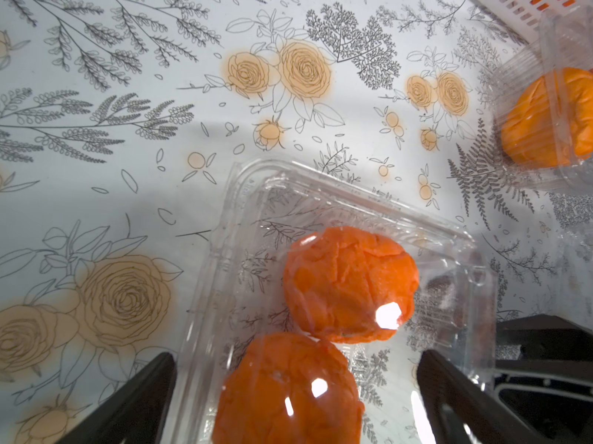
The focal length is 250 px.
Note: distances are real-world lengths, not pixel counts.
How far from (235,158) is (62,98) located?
0.09m

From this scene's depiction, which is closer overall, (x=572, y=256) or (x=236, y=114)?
(x=236, y=114)

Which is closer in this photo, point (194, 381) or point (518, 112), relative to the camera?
point (194, 381)

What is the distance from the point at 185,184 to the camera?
14.0 centimetres

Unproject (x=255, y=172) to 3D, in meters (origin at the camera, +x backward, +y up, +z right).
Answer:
(-0.155, 0.029, -0.025)

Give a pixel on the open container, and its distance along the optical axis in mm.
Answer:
[238,191], 150 mm

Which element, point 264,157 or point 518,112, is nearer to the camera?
point 264,157

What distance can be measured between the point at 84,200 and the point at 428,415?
0.564ft

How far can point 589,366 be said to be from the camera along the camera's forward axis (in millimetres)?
139

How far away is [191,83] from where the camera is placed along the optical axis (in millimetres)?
147

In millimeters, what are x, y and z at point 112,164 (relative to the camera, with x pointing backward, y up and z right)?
(-128, 28, -96)

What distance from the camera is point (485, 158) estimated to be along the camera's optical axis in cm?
23.6

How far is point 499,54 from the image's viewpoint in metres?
0.27

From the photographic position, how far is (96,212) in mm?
124

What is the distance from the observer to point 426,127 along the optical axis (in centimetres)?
21.3

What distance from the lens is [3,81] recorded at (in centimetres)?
11.6

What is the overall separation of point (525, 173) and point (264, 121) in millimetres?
259

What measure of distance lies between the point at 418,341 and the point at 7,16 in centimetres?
29.7
